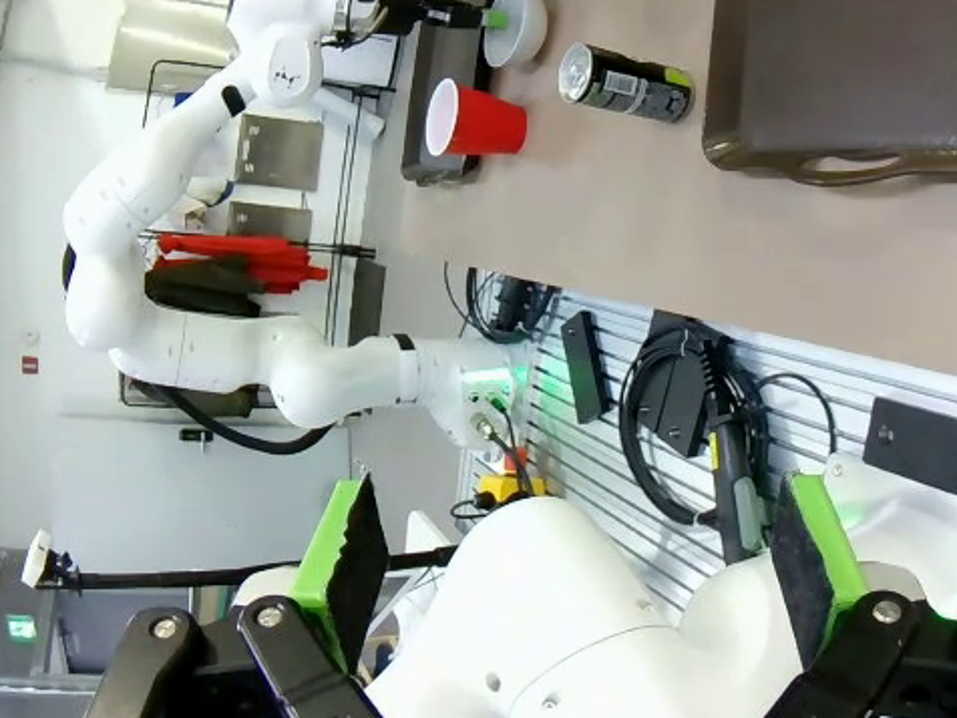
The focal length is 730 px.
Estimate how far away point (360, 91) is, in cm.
439.2
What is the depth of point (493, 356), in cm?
118.0
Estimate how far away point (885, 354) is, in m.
0.461
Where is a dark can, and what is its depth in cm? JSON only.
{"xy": [596, 77], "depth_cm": 58.7}
